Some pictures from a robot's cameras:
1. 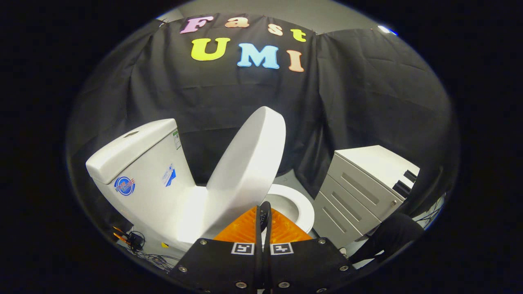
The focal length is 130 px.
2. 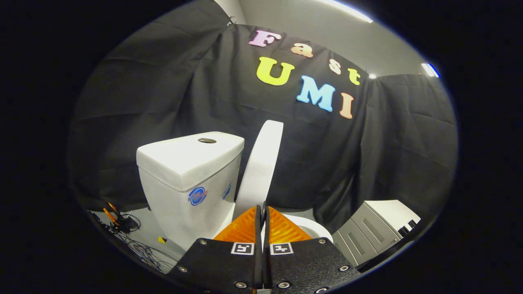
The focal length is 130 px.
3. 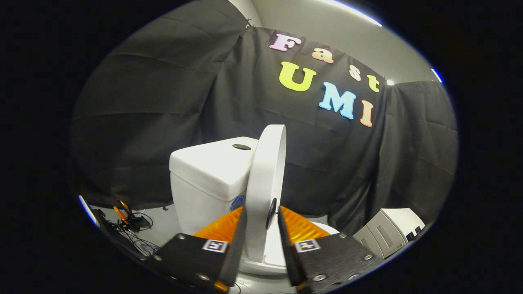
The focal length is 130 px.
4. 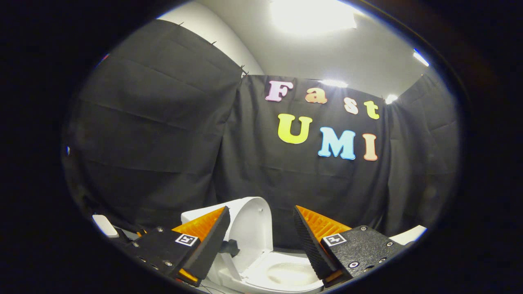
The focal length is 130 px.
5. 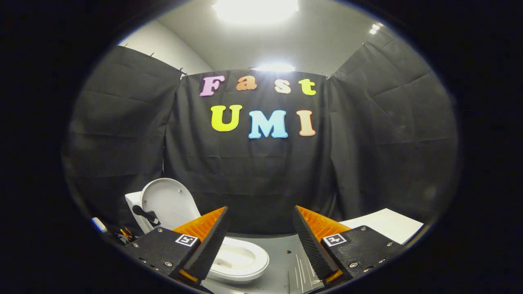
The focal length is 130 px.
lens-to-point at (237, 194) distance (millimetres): 1100
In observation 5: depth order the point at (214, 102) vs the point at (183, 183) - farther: point at (214, 102)
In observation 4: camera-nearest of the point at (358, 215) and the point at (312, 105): point at (358, 215)
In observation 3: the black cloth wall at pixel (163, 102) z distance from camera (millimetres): 571
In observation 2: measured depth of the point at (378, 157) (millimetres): 838
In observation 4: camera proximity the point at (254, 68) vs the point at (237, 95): point at (237, 95)
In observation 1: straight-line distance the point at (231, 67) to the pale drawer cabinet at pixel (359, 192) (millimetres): 1154
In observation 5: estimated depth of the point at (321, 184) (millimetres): 1071
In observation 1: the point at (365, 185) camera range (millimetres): 346
